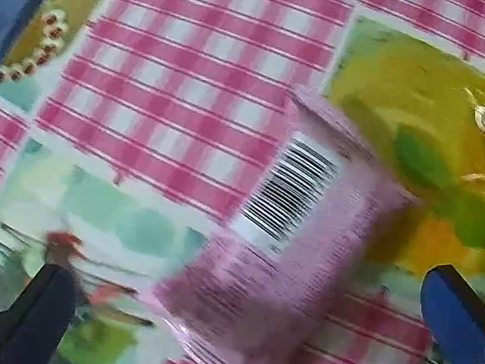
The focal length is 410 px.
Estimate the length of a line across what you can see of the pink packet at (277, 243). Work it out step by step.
Real size ≈ 4.4 cm
Opposite edges: (235, 212), (340, 289)
Size in the image = √((340 - 235)² + (289 - 212)²) = 130 px
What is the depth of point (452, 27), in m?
0.185
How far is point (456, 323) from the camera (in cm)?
8.5
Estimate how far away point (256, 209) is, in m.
0.132
